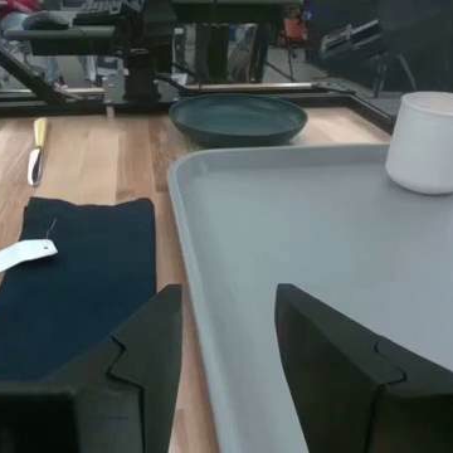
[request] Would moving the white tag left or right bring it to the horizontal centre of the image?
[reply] Right
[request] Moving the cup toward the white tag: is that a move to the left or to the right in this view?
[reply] Left
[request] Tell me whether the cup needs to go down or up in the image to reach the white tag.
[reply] Down
